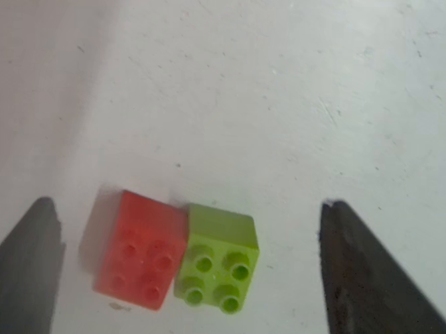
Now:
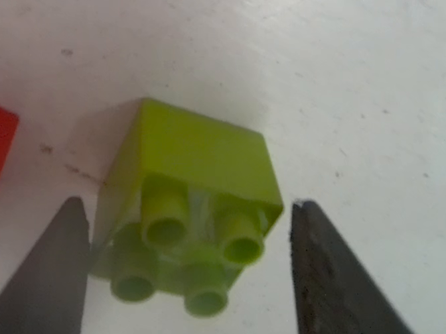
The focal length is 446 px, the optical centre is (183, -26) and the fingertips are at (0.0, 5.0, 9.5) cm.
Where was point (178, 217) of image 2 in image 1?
[208, 257]
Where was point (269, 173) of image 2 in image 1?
[254, 237]
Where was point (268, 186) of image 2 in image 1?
[252, 242]
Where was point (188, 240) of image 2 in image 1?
[214, 268]
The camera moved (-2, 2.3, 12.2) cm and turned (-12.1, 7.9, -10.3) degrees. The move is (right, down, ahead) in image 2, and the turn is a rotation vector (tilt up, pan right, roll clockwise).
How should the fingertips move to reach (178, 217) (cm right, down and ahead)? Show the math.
Same point in image 1: (208, 257)
Lens distortion: small, but non-square pixels can throw off triangulation
Estimated depth ≈ 8.1 cm
Right of the camera ≈ -0.1 cm
Down from the camera ≈ 4.1 cm
Offset = (right, down, depth) - fingertips = (-0.1, 4.1, 8.1) - (0.0, 5.0, 9.5) = (-0.1, -0.9, -1.4) cm
If I closed now, would that point be between the fingertips? maybe
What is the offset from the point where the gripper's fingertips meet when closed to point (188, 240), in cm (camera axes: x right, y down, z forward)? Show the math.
Same point in image 1: (214, 268)
Lens distortion: small, but non-square pixels can throw off triangulation
Estimated depth ≈ 8.7 cm
Right of the camera ≈ 0.1 cm
Down from the camera ≈ 4.9 cm
Offset = (right, down, depth) - fingertips = (0.1, 4.9, 8.7) - (0.0, 5.0, 9.5) = (0.1, -0.1, -0.8) cm
If I closed now, would that point be between the fingertips? yes
